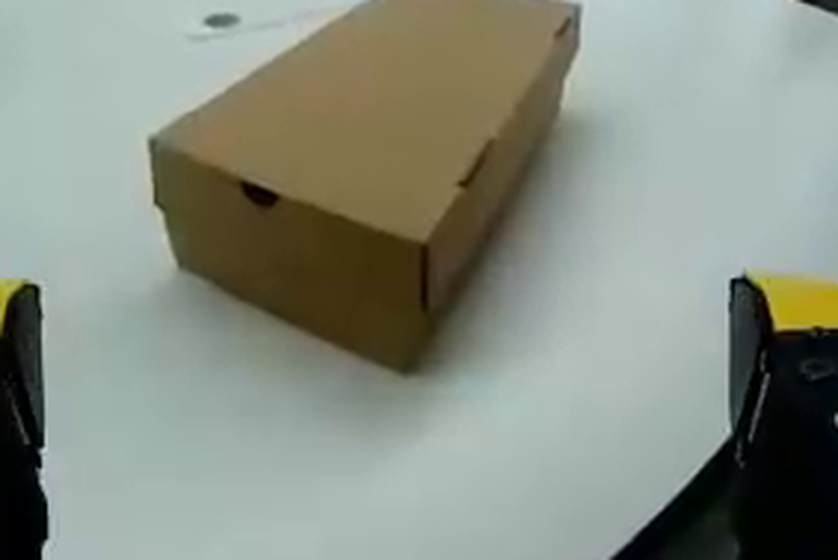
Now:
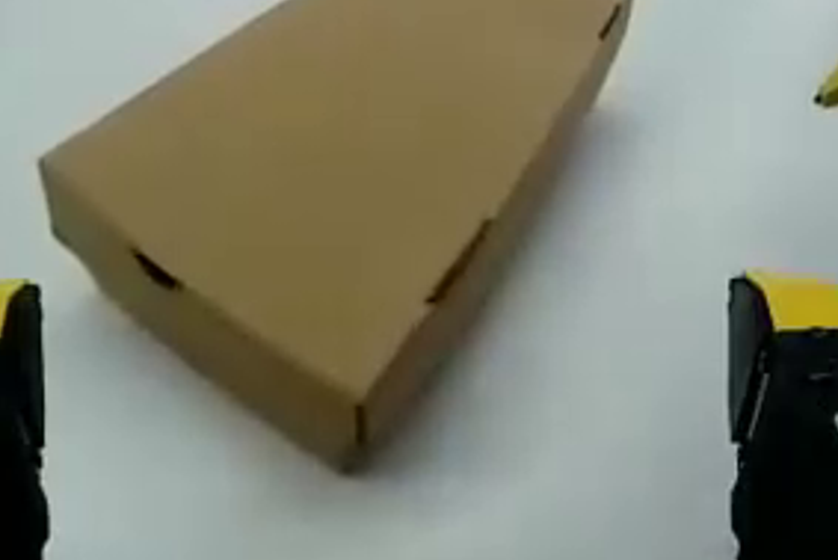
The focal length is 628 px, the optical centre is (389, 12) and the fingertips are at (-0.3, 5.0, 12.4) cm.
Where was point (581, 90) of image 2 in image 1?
[547, 73]
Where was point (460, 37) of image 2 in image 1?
[451, 45]
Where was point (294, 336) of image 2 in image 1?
[369, 211]
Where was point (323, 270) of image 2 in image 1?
[382, 174]
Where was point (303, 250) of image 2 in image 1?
[365, 165]
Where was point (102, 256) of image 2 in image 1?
[197, 208]
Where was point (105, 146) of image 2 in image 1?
[200, 127]
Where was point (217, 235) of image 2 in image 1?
[301, 166]
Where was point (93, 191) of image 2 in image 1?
[199, 153]
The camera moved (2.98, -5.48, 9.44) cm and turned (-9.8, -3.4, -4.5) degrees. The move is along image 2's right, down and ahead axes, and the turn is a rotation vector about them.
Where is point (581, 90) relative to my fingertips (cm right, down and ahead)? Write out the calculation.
Same point in image 1: (547, 73)
Lens distortion: small
With the camera's turn undone = (547, 73) rotated by (9.8, 3.4, 4.5) degrees = (586, -21)
Parallax in y = -21 - 90 = -111 px
Pixels from centre = -21 - 12 = -33 px
Depth = (focal length × move down - pixels from centre × move ahead) / parallax = (628 × (-5.48) - (-33) × 9.44) / (-111) = (-3441.44 - (-311.52)) / (-111) = -3129.92 / (-111) = 28.2 cm
Right of the camera ≈ 9.0 cm
Down from the camera ≈ 3.6 cm
From the fingertips = (right, down, depth) - fingertips = (9.0, 3.6, 28.2) - (-0.3, 5.0, 12.4) = (9.3, -1.4, 15.8) cm
If I closed now, would that point be between the fingertips? no
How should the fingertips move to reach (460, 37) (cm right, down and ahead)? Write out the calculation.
Same point in image 1: (451, 45)
Lens distortion: small
With the camera's turn undone = (451, 45) rotated by (9.8, 3.4, 4.5) degrees = (491, -57)
Parallax in y = -57 - 37 = -94 px
Pixels from centre = -57 - 12 = -69 px
Depth = (focal length × move down - pixels from centre × move ahead) / parallax = (628 × (-5.48) - (-69) × 9.44) / (-94) = (-3441.44 - (-651.36)) / (-94) = -2790.08 / (-94) = 29.7 cm
Right of the camera = (x - centre x) × depth / focal length = (460 - 389) × 29.7 / 628 = 3.4 cm
Down from the camera = (y - centre y) × depth / focal length = (37 - 12) × 29.7 / 628 = 1.2 cm
From the fingertips = (right, down, depth) - fingertips = (3.4, 1.2, 29.7) - (-0.3, 5.0, 12.4) = (3.7, -3.8, 17.3) cm
If I closed now, would that point be between the fingertips? no
